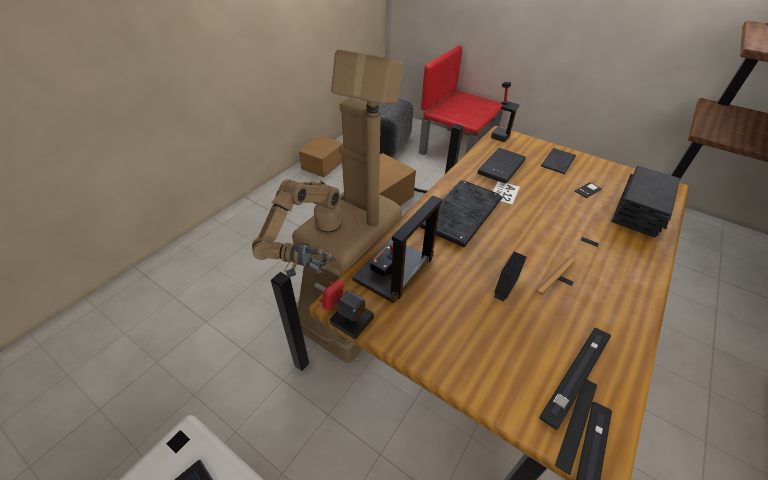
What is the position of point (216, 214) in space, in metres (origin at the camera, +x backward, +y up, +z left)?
(-2.876, 0.188, 1.235)

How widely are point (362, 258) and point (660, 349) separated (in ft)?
5.84

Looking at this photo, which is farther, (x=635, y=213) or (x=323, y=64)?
(x=323, y=64)

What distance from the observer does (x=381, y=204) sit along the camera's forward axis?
68.13 inches

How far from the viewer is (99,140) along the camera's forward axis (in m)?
2.03

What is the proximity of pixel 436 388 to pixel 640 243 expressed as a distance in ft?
3.73

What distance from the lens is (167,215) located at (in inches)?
100.06

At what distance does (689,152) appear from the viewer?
2.69 m

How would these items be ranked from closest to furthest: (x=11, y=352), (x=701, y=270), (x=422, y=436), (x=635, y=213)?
(x=635, y=213)
(x=422, y=436)
(x=11, y=352)
(x=701, y=270)

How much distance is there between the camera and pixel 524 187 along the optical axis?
1943 mm

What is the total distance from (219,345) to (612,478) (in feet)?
6.03

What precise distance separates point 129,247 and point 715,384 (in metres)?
3.37

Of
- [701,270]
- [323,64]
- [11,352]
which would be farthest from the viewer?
[323,64]

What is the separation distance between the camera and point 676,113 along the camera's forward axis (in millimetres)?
2741

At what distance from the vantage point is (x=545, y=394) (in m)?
1.18

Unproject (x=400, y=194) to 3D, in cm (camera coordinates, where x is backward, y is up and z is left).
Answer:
(-290.9, 33.9, -12.3)

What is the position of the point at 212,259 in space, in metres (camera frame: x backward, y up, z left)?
(-2.553, -0.128, 1.122)

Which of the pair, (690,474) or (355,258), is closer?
(355,258)

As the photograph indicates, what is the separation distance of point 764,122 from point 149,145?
3589 mm

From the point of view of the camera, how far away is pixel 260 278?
244.5 cm

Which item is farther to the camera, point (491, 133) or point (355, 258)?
point (491, 133)

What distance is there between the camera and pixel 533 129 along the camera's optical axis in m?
3.39

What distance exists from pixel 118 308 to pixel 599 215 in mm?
2623
